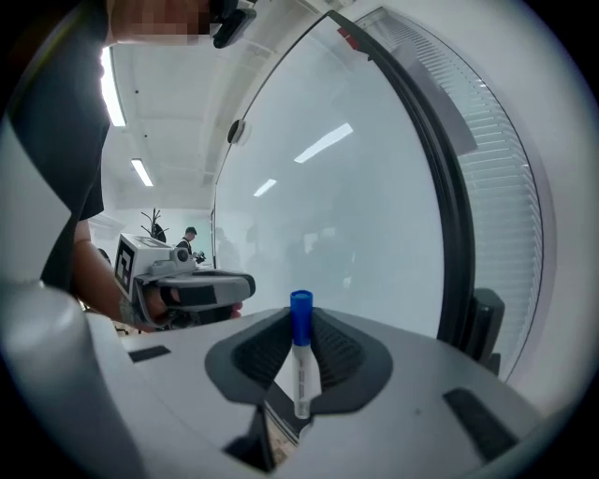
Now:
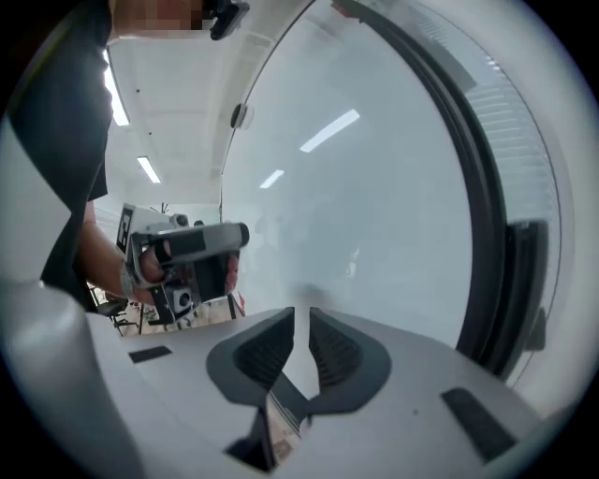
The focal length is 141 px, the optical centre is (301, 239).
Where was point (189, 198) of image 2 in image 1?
[181, 204]
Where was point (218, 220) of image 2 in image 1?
[210, 226]
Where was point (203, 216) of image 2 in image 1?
[194, 221]
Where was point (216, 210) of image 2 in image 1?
[208, 216]
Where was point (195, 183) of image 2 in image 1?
[187, 188]
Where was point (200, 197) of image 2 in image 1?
[192, 203]
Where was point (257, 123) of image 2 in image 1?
[255, 143]
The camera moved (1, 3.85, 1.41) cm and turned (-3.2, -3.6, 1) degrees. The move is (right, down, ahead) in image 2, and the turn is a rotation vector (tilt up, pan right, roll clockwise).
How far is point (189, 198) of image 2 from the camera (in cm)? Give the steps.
In image 1: (181, 204)
Lens distortion: too large to triangulate
Depth by eye ~ 367.4 cm
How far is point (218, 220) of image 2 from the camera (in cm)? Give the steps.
In image 1: (210, 226)
Lens distortion: too large to triangulate
Depth by eye ~ 425.9 cm
